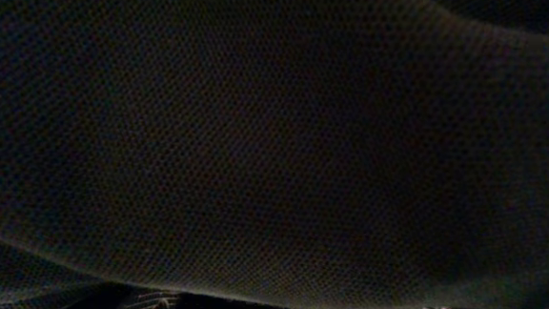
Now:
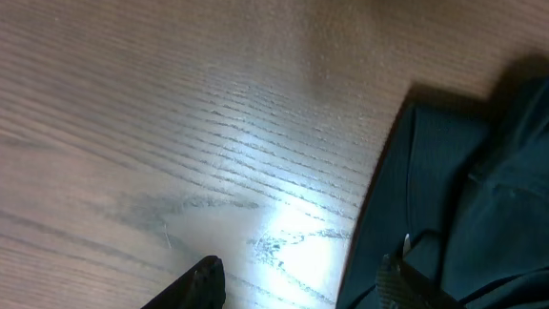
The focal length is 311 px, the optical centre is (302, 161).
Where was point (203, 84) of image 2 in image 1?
out of view
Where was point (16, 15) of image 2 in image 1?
out of view
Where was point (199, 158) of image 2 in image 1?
out of view
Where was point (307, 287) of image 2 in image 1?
out of view
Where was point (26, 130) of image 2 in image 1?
out of view
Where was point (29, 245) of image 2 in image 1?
out of view
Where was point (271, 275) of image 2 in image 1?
out of view
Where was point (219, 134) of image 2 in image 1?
out of view
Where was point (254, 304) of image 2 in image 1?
out of view
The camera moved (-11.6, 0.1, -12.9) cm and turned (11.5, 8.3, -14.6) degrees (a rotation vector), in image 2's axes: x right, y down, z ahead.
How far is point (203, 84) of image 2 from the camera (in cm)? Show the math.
Same point in image 1: out of view, so can't triangulate
Depth ≈ 18.8 cm
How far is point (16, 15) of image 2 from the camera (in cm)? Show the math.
Same point in image 1: out of view, so can't triangulate
Depth ≈ 17.7 cm
